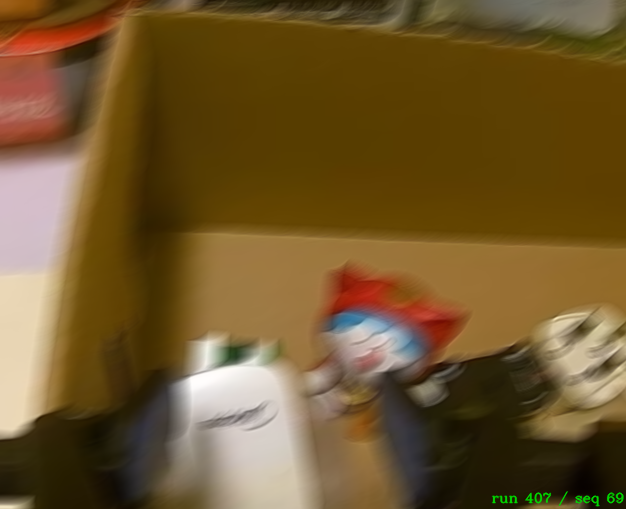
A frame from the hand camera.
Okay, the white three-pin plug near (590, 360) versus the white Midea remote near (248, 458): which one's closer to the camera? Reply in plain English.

Closer: the white Midea remote

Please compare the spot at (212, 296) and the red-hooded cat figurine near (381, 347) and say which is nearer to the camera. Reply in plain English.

It looks like the red-hooded cat figurine near (381, 347) is nearer.

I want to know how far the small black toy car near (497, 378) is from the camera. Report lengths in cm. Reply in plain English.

The camera is 28.2 cm from the small black toy car near (497, 378).

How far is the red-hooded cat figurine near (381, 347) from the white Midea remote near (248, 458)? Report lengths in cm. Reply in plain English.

Around 6.3 cm.

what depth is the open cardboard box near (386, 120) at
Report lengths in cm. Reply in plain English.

Looks like 27.2 cm.

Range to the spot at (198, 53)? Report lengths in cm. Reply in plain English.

About 23.7 cm from the camera.

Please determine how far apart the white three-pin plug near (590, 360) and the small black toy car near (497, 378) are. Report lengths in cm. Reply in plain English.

Around 5.2 cm.

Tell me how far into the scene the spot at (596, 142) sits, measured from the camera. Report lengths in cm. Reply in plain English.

About 29.0 cm from the camera.

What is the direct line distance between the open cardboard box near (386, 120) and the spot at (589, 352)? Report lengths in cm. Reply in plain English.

The distance is about 14.7 cm.

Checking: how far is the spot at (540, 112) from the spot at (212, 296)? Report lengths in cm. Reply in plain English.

About 17.0 cm, straight-line.

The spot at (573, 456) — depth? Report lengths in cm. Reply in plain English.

Looks like 9.5 cm.

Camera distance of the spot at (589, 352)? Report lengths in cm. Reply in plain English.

29.5 cm or so.

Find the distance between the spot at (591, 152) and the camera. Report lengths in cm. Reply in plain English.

29.5 cm from the camera.

